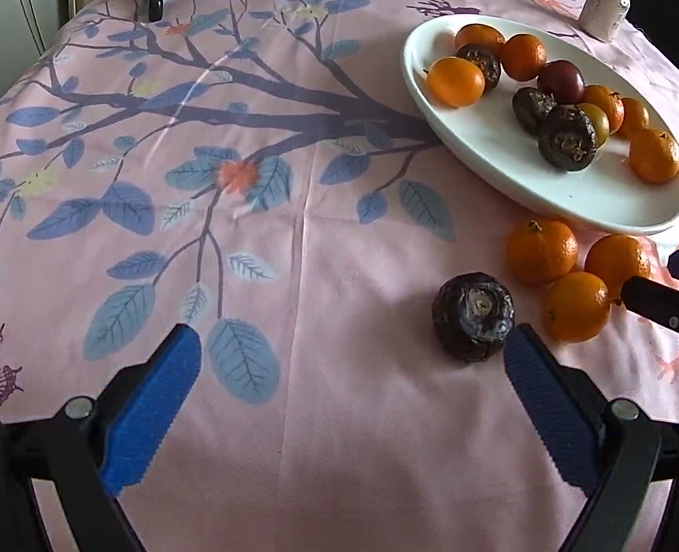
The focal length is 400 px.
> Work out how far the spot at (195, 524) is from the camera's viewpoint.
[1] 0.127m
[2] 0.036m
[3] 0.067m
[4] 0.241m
1
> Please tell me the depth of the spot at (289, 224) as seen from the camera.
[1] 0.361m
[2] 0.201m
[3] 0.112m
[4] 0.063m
2
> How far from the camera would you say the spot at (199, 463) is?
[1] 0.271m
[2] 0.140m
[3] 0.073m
2
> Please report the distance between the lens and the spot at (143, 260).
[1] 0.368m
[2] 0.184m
2
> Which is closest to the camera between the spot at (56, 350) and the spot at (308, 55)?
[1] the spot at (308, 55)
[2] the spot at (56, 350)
2
